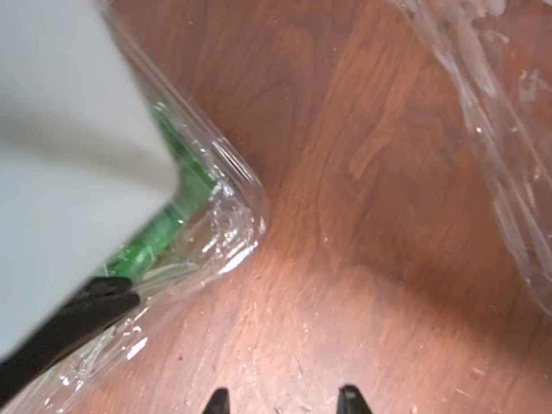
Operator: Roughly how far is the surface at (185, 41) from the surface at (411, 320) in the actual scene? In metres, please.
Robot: 0.15 metres
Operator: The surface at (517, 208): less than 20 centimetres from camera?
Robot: yes
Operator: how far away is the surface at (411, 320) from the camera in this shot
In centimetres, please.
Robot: 14 centimetres
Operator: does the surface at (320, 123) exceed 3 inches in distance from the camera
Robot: yes
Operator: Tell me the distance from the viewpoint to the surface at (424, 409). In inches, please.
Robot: 6 inches
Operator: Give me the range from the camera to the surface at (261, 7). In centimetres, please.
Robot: 17 centimetres
